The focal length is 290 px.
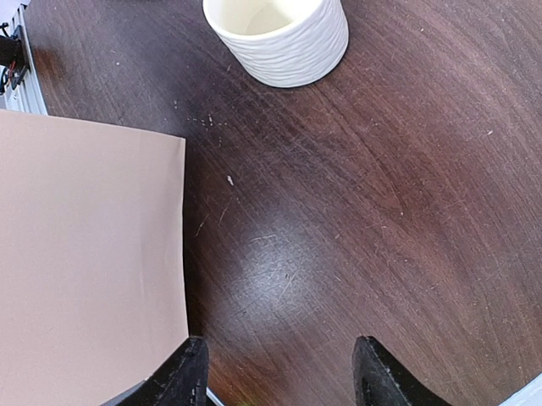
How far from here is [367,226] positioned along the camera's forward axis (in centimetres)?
22.4

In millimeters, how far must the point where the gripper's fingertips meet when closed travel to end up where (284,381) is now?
205

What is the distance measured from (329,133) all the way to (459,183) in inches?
4.58

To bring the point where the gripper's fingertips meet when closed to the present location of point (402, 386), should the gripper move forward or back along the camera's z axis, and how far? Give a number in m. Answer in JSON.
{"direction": "back", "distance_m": 0.033}

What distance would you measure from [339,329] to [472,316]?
4.85 inches

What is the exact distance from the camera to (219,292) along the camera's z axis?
26.6 centimetres

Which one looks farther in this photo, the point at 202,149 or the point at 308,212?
the point at 202,149

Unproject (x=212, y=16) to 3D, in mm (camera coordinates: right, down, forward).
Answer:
(-43, -127, 166)

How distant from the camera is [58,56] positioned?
340mm

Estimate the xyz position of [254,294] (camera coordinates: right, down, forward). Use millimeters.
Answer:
(-19, 86, 255)

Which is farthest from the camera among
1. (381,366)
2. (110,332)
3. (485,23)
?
(485,23)

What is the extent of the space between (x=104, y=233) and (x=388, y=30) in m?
0.275

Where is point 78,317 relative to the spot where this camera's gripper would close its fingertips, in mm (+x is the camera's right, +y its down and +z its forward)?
(-121, 16, 44)

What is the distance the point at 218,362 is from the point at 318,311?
130mm

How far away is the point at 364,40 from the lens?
21.6cm

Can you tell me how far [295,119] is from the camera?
0.237 metres

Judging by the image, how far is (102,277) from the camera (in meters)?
0.157

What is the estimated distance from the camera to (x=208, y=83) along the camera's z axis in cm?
25.9

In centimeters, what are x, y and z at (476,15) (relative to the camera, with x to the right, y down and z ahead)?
(18.6, -17.2, 18.1)

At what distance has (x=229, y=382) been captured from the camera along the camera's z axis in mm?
270

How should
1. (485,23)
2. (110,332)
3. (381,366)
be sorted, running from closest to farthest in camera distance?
(381,366)
(110,332)
(485,23)

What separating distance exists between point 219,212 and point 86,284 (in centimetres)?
13.8

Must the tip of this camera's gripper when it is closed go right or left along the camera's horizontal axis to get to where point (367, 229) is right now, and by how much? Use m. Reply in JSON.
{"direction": "right", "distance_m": 0.073}

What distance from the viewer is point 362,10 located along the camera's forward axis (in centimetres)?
21.4

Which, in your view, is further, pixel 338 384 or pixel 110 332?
pixel 338 384

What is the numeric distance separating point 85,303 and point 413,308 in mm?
248
